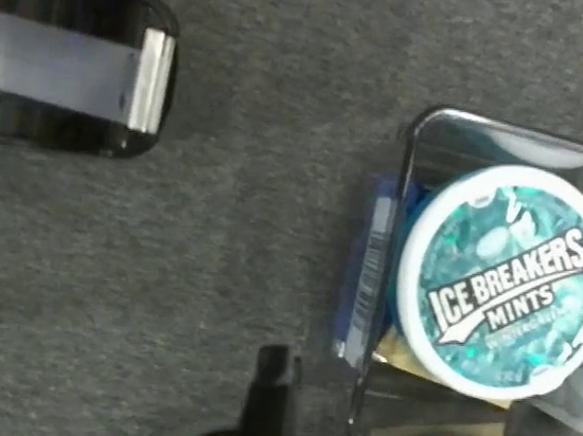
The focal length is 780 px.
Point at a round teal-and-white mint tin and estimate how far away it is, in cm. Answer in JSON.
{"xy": [507, 283], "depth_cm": 23.5}
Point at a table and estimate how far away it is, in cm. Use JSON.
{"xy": [10, 258], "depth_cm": 25.9}
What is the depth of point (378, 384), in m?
0.282
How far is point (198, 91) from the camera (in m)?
0.266
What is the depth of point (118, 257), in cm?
26.8
